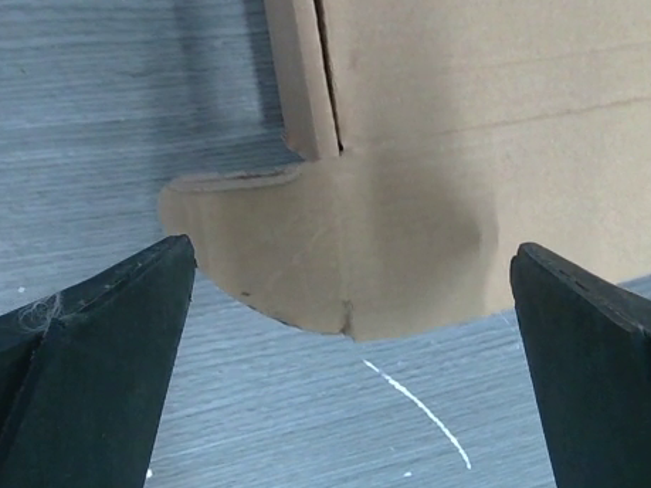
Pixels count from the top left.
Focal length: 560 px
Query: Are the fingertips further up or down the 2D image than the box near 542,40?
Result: down
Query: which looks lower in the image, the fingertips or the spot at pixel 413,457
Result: the spot at pixel 413,457
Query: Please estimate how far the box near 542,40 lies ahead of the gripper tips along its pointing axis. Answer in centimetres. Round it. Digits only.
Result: 5
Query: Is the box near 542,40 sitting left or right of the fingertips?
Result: right
